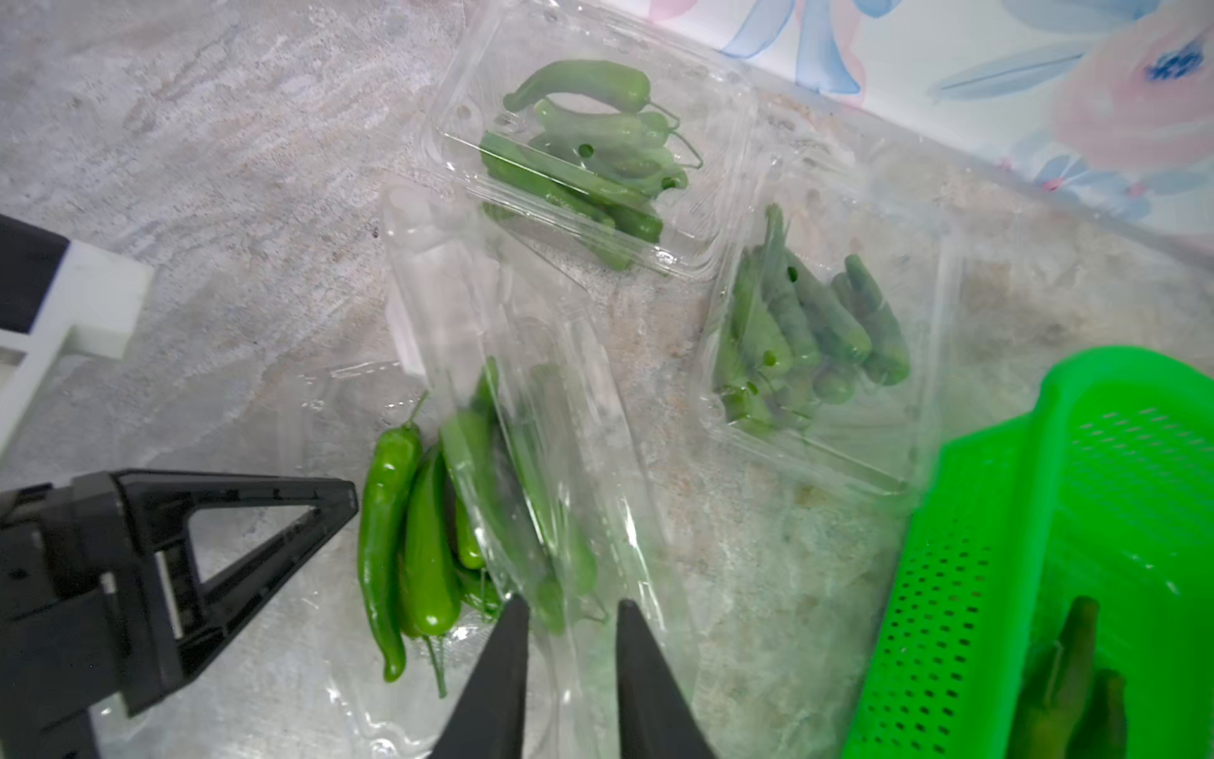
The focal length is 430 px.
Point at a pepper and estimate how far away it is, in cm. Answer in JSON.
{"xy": [613, 83], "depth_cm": 26.5}
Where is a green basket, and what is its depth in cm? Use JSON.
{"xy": [1068, 504], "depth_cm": 28.8}
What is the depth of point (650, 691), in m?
0.07
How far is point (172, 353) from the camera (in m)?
0.24
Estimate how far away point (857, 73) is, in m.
0.36
